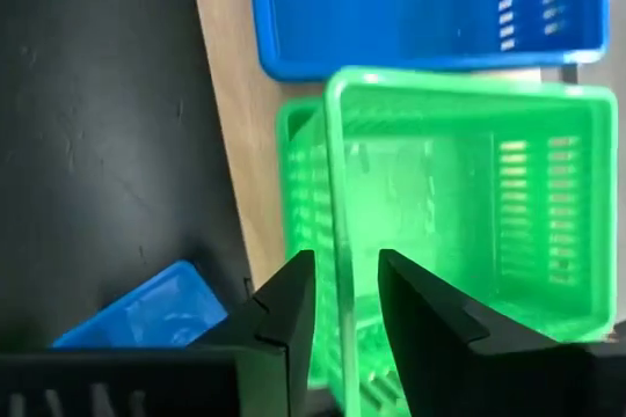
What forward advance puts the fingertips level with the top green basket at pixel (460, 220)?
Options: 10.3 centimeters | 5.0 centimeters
10.3 centimeters
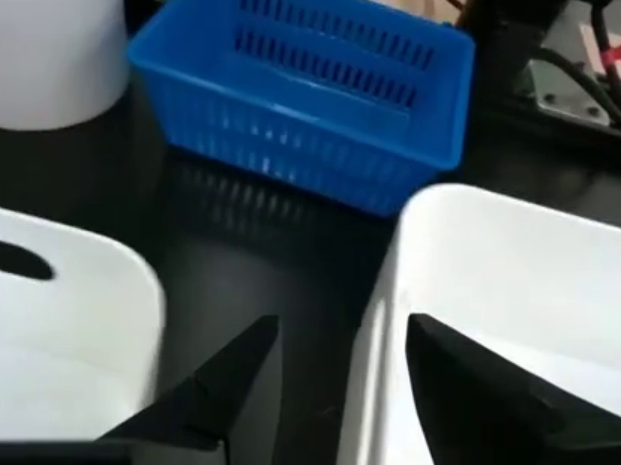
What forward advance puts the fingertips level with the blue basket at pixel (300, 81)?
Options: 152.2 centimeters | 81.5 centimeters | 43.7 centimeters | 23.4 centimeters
23.4 centimeters
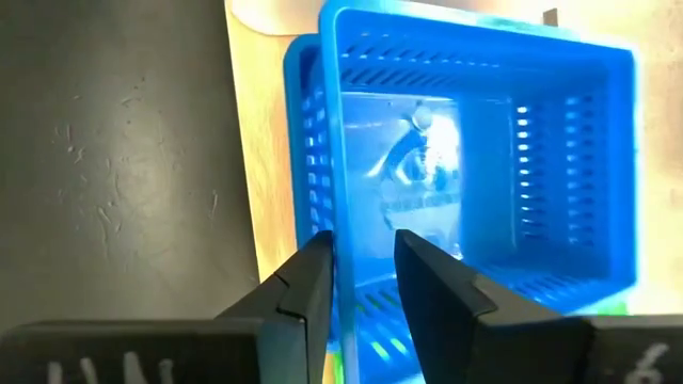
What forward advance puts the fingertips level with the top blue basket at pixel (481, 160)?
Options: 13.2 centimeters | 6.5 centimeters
13.2 centimeters
